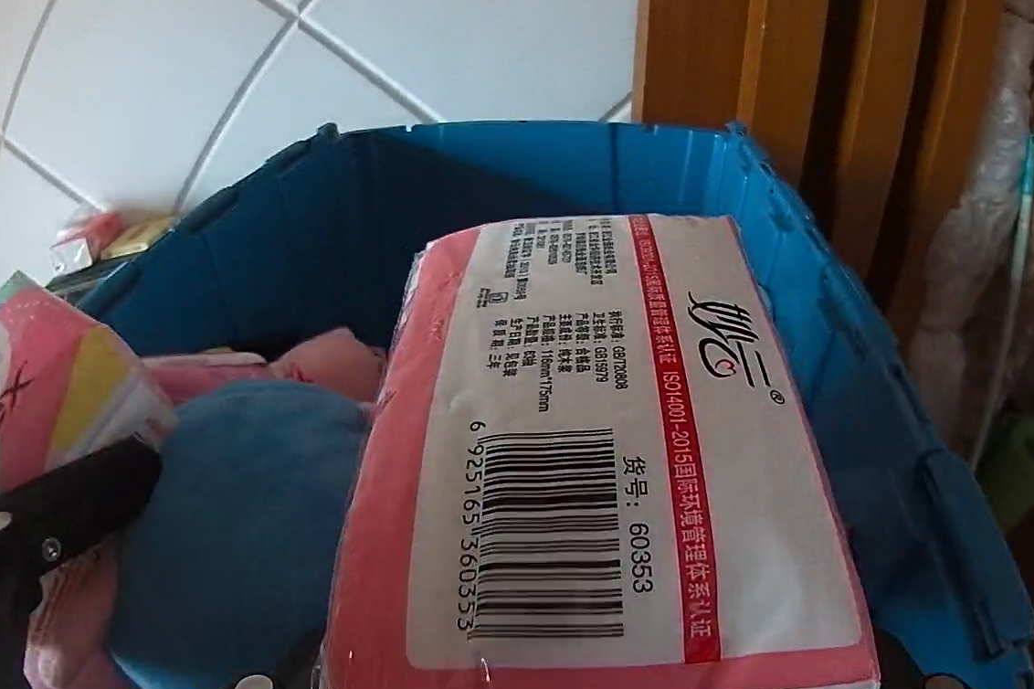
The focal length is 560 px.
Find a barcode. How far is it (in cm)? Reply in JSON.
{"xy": [548, 527], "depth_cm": 8.0}
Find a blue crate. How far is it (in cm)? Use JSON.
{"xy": [310, 247], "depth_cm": 41.4}
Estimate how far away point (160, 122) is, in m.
0.52
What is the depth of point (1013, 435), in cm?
86.5
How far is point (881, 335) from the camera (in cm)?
18.6
